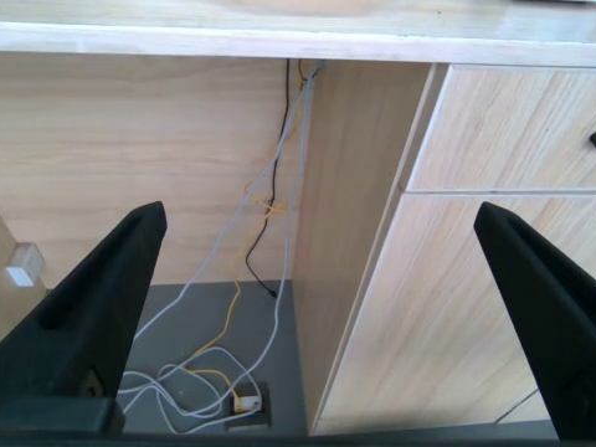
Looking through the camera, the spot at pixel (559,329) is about 9.1 cm away.
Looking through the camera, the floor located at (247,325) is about 113.9 cm away.
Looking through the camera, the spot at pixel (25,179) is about 91.2 cm away.
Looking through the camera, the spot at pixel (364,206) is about 51.5 cm away.
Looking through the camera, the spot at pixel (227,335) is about 111.8 cm away.
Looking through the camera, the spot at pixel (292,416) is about 101.3 cm away.
